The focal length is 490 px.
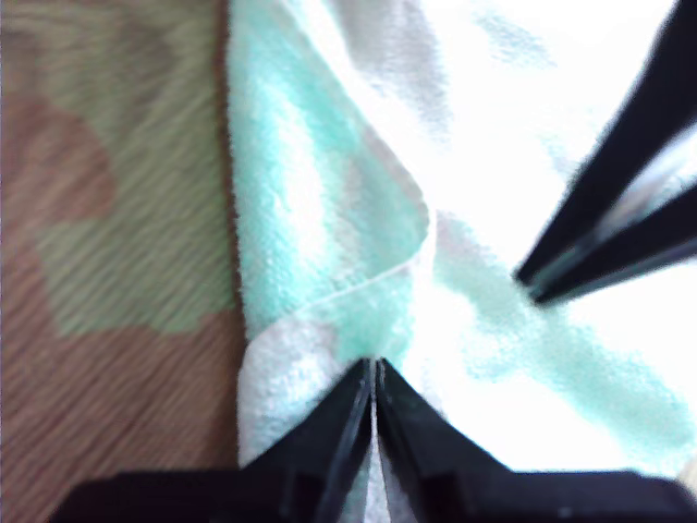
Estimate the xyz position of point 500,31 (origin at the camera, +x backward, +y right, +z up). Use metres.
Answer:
(-0.188, 0.055, 0.090)

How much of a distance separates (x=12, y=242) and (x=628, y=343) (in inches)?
8.16

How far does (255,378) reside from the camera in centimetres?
11.5

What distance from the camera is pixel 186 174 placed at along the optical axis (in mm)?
124

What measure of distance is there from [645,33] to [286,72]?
0.202m

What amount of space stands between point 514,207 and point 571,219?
100 mm

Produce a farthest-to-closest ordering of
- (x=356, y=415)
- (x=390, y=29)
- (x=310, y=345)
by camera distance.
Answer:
(x=390, y=29) → (x=310, y=345) → (x=356, y=415)

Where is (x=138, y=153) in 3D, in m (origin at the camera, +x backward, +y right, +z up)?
(-0.119, -0.052, 0.028)

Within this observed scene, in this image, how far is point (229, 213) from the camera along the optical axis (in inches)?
5.04

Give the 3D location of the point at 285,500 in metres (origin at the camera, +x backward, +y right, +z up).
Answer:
(-0.054, -0.008, -0.025)

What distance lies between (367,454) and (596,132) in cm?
16.5

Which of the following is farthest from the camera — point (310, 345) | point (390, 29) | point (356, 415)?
point (390, 29)

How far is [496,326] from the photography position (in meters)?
0.165

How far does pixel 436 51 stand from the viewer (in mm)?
168

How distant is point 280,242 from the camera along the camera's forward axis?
125mm

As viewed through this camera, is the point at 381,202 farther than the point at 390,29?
No

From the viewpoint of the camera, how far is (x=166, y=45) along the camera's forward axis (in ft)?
0.415

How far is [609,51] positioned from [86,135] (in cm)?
21.5

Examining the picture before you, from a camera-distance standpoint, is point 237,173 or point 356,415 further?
point 237,173

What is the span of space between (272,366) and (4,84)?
0.086 meters

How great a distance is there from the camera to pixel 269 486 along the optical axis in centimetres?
5.6

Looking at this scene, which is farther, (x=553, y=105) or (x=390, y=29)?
(x=553, y=105)

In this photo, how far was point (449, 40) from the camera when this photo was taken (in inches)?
6.78
